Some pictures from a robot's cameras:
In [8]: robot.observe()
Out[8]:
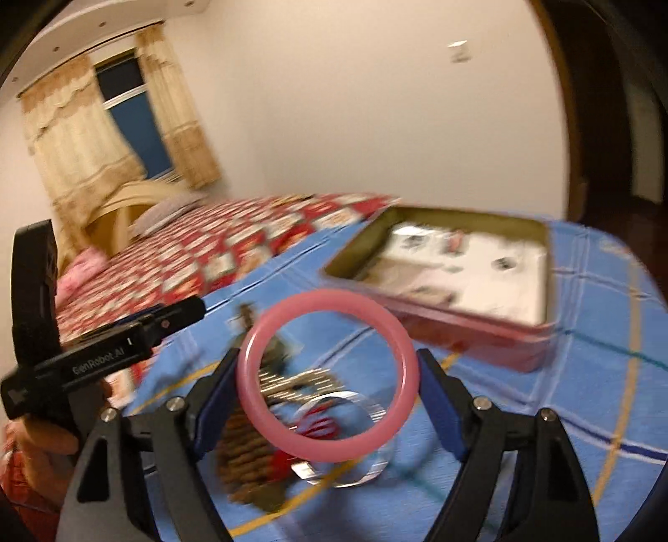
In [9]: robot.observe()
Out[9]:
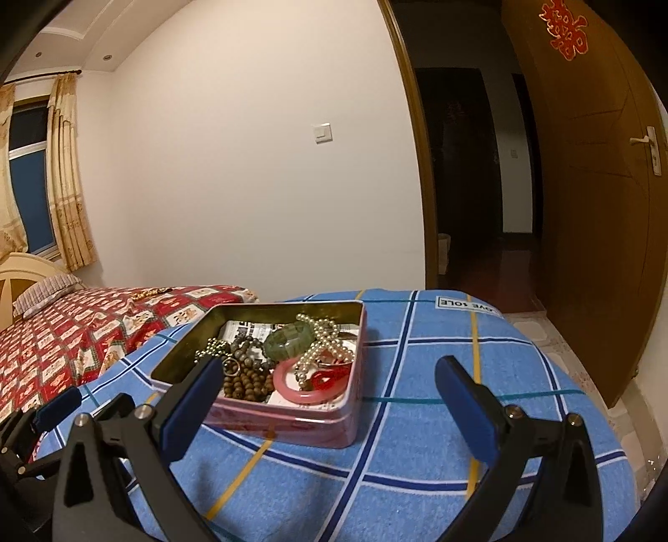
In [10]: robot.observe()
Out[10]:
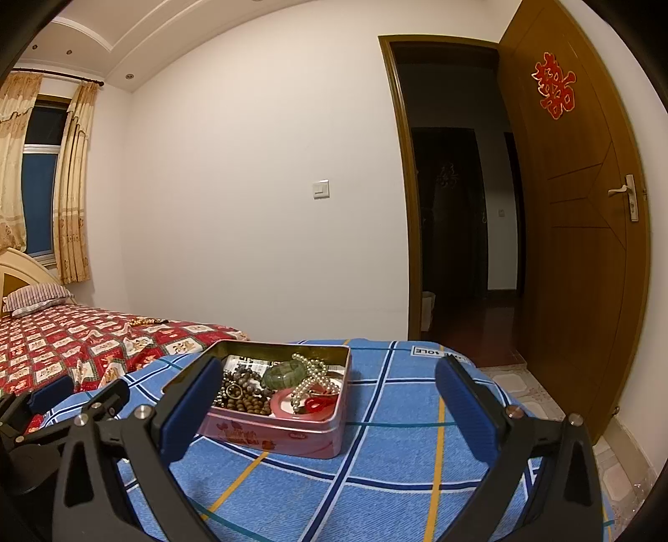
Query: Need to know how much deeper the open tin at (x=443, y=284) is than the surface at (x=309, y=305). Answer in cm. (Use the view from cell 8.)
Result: 11.4 cm
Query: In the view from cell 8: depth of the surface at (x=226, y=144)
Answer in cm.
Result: 199.1 cm
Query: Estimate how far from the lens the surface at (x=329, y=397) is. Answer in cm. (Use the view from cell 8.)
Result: 18.0 cm
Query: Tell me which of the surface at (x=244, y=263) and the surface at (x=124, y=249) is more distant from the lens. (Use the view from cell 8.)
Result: the surface at (x=124, y=249)
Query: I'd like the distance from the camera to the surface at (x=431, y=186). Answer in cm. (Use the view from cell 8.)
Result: 127.0 cm
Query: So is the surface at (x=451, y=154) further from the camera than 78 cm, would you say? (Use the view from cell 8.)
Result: yep
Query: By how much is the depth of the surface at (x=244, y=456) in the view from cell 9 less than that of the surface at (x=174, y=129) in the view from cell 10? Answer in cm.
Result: 129.2 cm
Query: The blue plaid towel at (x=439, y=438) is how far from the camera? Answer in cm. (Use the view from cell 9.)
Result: 15.1 cm
